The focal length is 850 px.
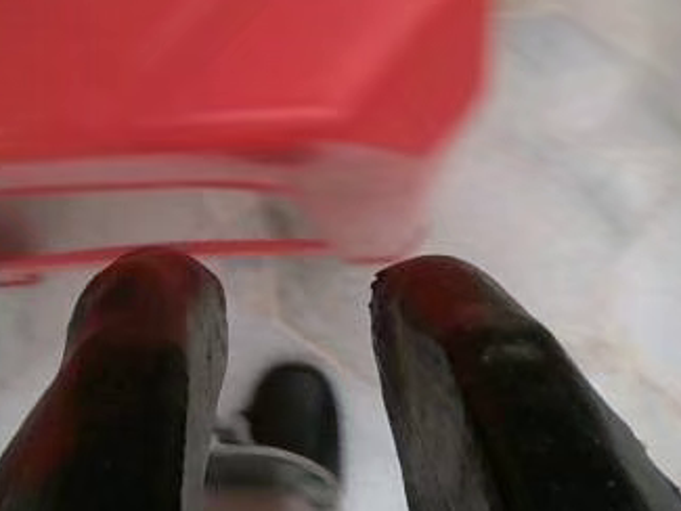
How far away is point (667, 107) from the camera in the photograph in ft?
2.12

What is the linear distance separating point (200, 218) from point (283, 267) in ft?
0.24

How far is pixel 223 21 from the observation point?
7.26 inches

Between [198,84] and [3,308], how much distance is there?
1.653 ft

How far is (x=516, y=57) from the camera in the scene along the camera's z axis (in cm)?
64.0

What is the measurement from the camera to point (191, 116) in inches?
7.30

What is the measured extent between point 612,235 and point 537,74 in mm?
133

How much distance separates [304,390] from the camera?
0.62 metres

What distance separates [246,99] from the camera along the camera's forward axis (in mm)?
186

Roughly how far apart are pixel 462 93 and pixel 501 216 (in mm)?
455

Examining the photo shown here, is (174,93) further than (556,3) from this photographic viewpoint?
No

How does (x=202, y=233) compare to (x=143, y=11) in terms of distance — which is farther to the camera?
(x=202, y=233)

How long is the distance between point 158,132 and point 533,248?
0.49 metres

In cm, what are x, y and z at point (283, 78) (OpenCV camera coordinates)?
(-1.3, -3.9, 18.6)

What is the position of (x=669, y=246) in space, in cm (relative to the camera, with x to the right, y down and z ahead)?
(24.2, -0.7, 65.1)

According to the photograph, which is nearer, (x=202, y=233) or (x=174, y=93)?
(x=174, y=93)

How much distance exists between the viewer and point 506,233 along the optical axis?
64.4 cm

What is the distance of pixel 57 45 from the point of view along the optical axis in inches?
7.22

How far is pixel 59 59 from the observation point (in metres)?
0.18

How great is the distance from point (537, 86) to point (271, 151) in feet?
1.59

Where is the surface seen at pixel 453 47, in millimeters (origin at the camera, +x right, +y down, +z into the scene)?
(25, -47, 191)
